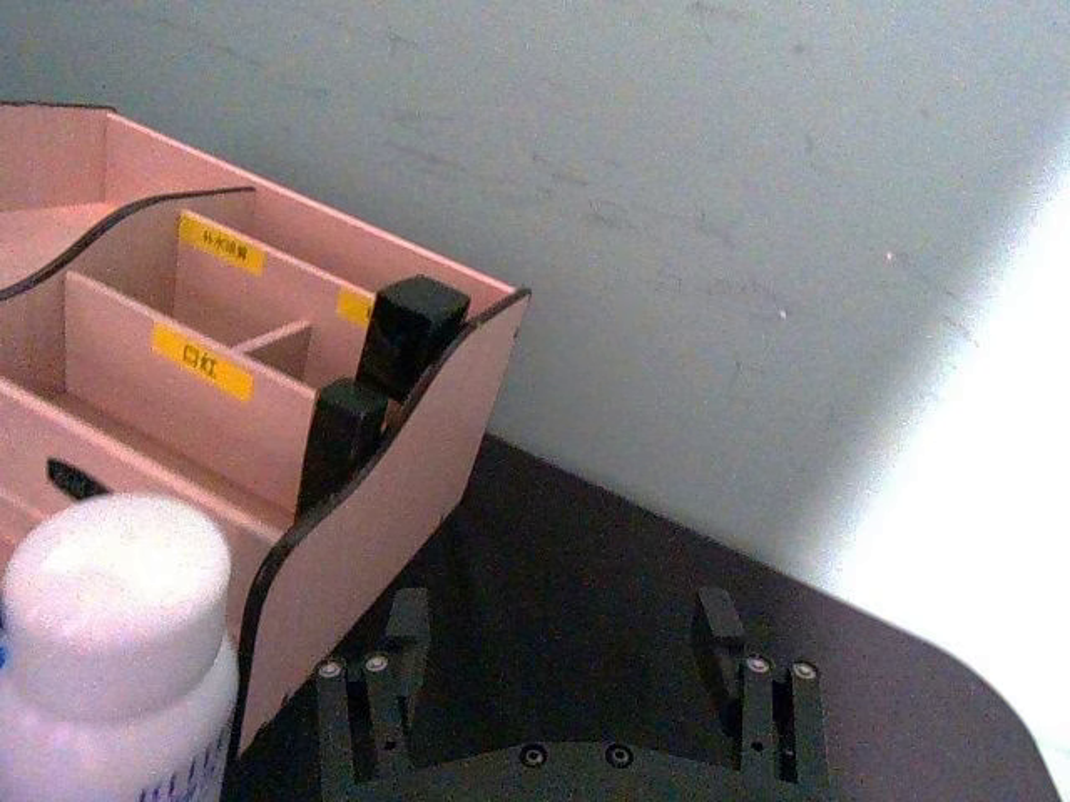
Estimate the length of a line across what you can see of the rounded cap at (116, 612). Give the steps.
Physical size ≈ 3.9 cm
Endpoints: (116, 495), (116, 717)
Size in the image = 717 - 495 = 222 px
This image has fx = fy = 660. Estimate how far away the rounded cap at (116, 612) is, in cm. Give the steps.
Depth = focal length · physical size / size in the image = 660 · 3.9 / 222 = 11.6 cm
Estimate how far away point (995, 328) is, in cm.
36.8
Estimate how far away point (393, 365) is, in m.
0.258
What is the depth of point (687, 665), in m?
0.340
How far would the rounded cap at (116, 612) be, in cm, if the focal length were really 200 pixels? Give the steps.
Depth = focal length · physical size / size in the image = 200 · 3.9 / 222 = 3.5 cm
